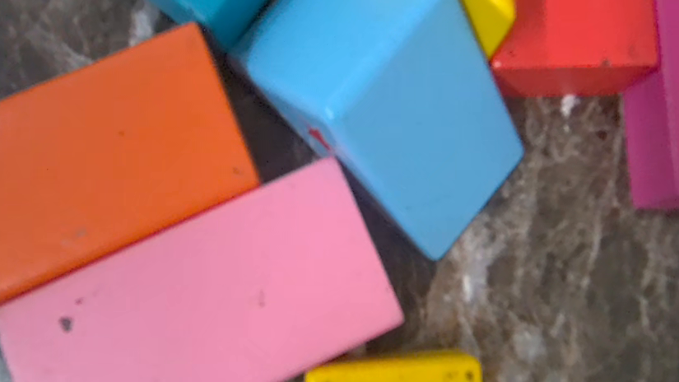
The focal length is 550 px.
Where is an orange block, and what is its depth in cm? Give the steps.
Position in the image: (17, 193)
Edge pixels: (16, 95), (86, 262)
Size in the image = √((86 - 16)² + (262 - 95)²) = 181 px
True size ≈ 2.9 cm
Distance from the camera = focal length · true size / size in the image = 550 · 2.9 / 181 = 8.8 cm
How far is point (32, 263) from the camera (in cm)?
8.9
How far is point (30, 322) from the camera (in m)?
0.088
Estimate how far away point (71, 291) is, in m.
0.088
